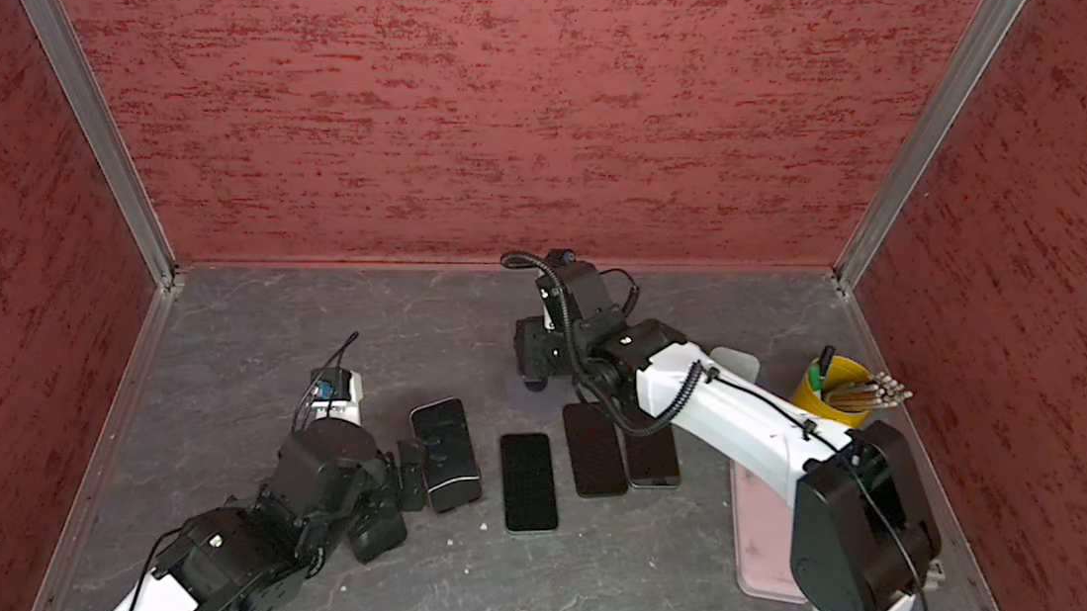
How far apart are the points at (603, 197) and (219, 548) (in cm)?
83.0
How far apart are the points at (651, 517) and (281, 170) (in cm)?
74.8
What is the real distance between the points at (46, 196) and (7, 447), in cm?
32.6
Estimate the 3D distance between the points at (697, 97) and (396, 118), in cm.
42.7
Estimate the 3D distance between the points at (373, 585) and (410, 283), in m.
0.519
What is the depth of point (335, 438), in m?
0.556
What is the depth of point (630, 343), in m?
0.678
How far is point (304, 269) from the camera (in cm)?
122.9
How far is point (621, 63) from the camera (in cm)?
96.8
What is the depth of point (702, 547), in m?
0.928
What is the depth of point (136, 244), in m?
1.194
